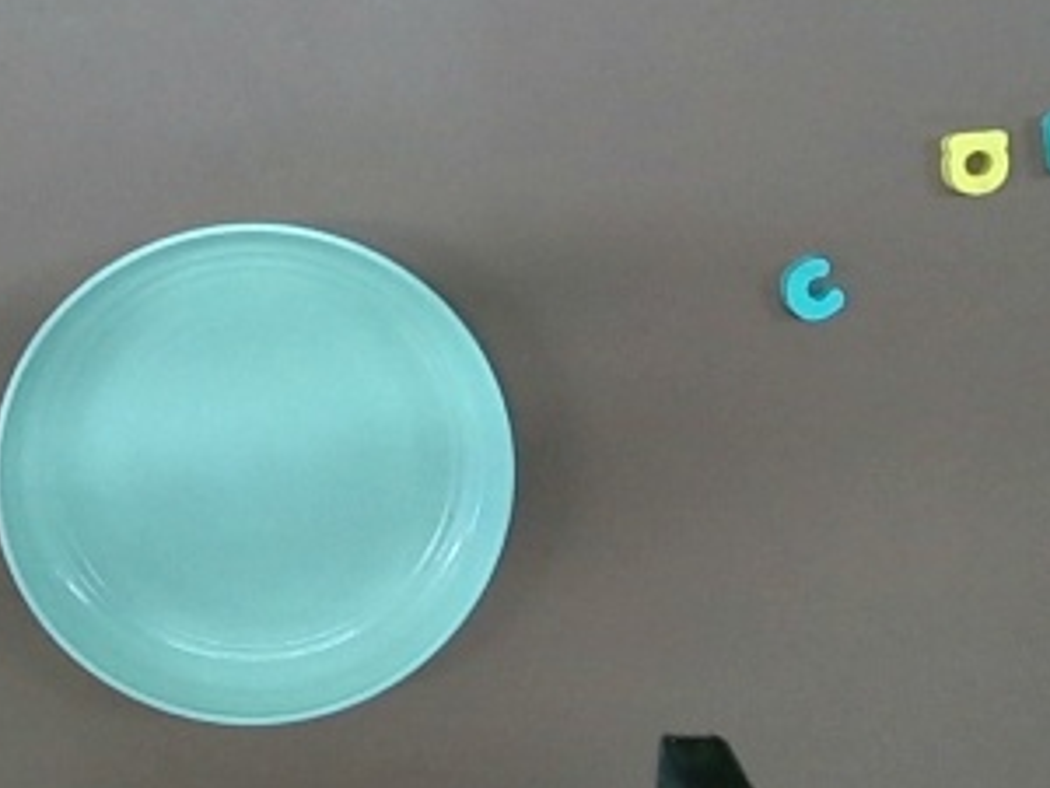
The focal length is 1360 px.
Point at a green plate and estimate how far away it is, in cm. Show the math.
Pixel: (253, 446)
Edges: (253, 225), (253, 723)
Span in pixels = 723 − 225 = 498 px
Actual span ≈ 19.5 cm
Depth = focal length × actual span ÷ span in pixels = 1360 × 19.5 ÷ 498 = 53.3 cm
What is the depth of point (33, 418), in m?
0.517
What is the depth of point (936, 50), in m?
0.532
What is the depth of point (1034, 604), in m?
0.568
